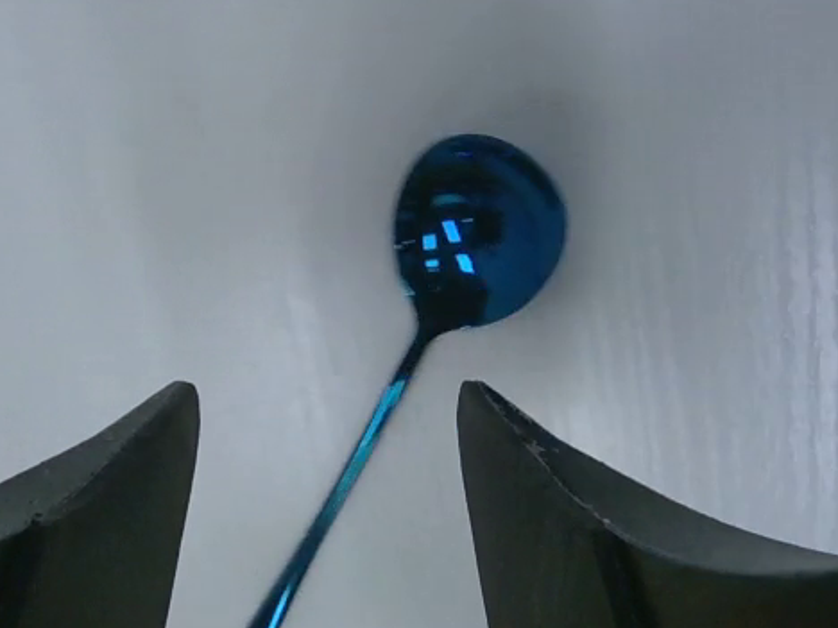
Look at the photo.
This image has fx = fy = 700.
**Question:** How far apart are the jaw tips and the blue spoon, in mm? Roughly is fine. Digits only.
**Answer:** 52

